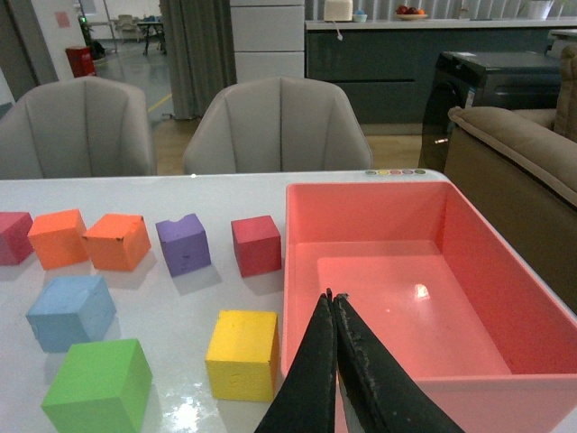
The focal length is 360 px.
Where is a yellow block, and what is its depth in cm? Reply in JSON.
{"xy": [241, 360], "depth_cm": 32.0}
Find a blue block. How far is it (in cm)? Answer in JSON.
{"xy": [73, 311], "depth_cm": 37.2}
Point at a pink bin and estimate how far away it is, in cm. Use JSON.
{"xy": [478, 329], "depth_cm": 42.2}
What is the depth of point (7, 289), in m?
0.50
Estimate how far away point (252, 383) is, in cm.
33.4
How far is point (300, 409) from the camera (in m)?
0.06
